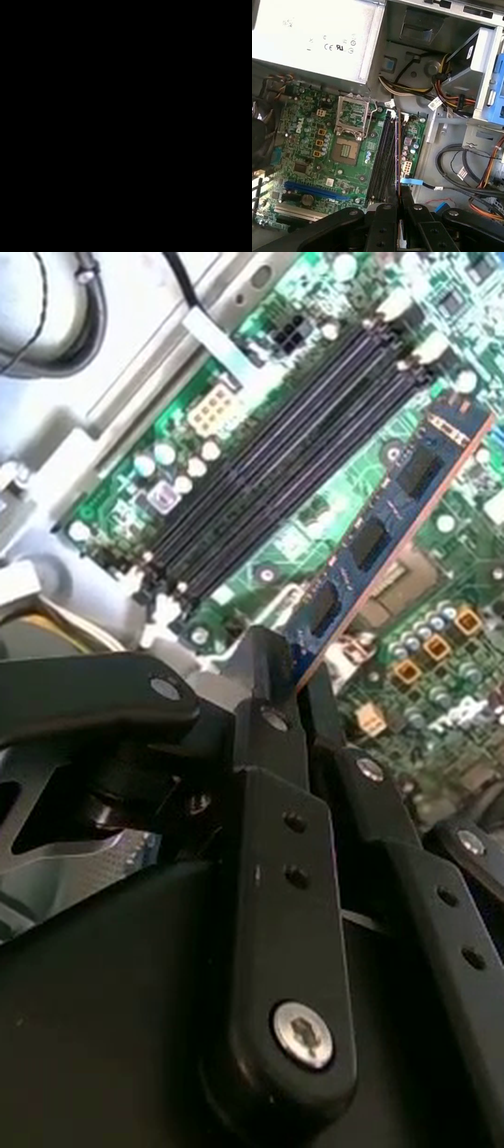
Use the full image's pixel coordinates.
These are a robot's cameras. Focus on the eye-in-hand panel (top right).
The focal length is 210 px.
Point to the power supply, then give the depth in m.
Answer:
(304, 36), 0.199 m

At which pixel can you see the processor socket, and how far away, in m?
[346,152], 0.344 m

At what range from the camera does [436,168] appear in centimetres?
35.3

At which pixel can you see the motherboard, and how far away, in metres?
(304, 158), 0.347 metres

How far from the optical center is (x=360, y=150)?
0.343 metres

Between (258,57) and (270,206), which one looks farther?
(270,206)

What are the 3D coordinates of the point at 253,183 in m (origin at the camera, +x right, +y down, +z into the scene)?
(-0.198, 0.092, 0.331)

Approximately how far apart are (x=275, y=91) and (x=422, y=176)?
0.268m

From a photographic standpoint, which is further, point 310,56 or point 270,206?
point 270,206

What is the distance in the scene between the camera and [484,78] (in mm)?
187

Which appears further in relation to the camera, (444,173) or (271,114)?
(444,173)

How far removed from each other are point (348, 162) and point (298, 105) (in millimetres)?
123

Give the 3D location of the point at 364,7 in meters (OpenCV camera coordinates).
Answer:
(-0.013, -0.112, 0.196)

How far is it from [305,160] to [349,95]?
0.130 meters

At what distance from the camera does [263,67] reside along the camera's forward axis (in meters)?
0.251

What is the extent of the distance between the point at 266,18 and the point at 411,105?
230 mm

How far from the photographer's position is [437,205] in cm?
35.5

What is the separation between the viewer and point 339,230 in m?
0.094

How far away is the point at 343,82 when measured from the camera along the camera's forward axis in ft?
0.743

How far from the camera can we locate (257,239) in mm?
324
